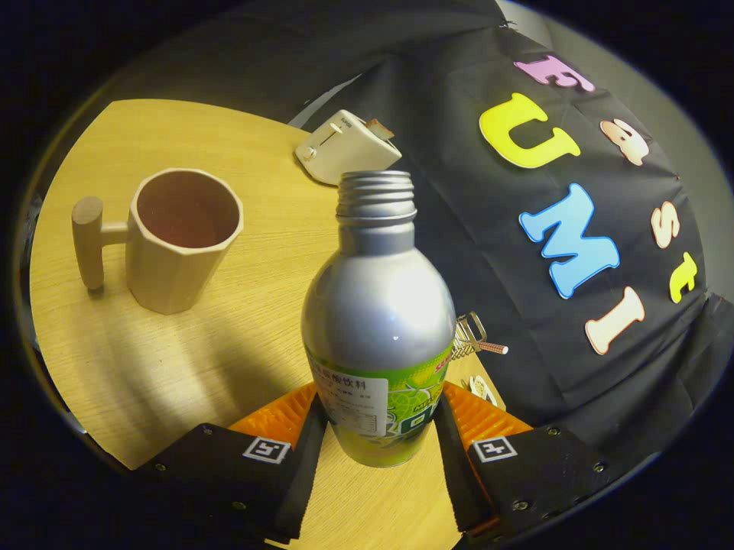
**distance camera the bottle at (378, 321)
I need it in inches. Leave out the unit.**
3.0

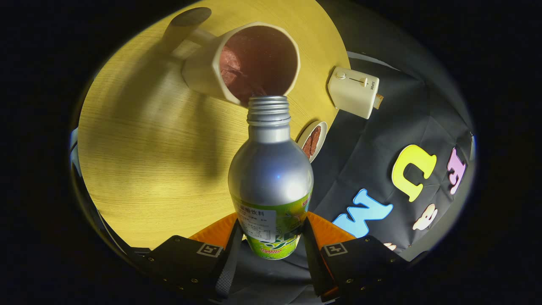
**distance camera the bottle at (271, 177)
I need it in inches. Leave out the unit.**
3.1

